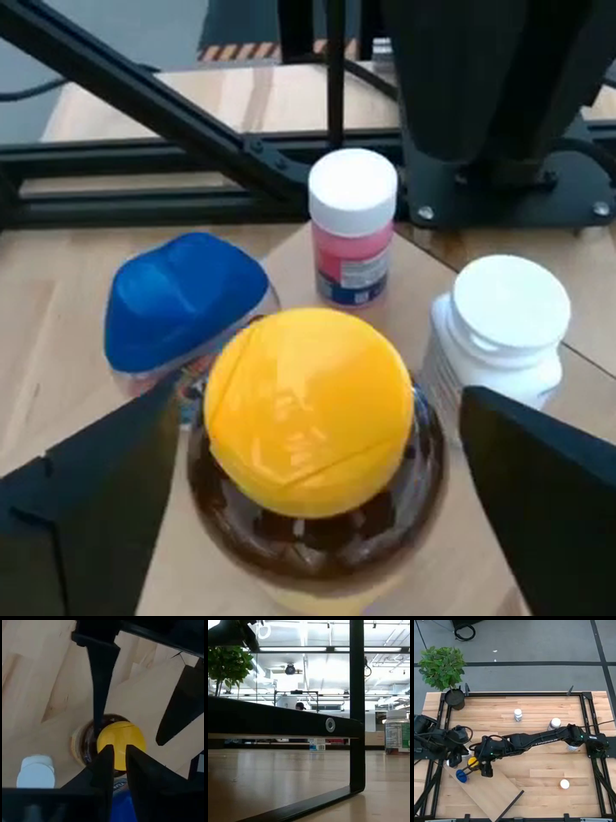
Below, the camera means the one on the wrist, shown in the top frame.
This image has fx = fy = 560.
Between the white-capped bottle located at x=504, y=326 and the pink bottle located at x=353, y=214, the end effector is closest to the white-capped bottle.
